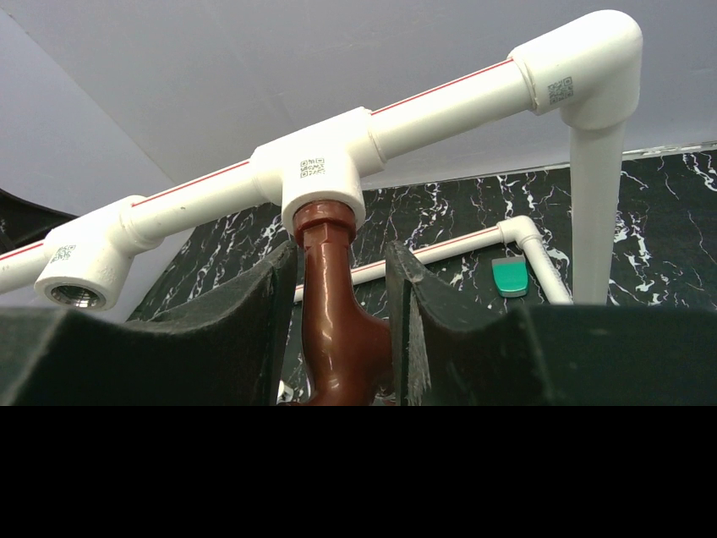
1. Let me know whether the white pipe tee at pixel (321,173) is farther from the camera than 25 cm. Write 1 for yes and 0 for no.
0
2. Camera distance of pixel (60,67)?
71.0 cm
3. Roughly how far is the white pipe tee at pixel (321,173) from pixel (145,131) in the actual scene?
80.6 cm
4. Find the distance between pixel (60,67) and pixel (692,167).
110.2 cm
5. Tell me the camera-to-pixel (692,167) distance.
52.2 cm
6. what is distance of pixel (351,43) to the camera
56.3 cm
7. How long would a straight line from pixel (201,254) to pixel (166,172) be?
24.0 cm
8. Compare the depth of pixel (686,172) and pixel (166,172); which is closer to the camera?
pixel (686,172)
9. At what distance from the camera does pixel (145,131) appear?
80.6 cm
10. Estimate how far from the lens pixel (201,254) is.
82.0 cm
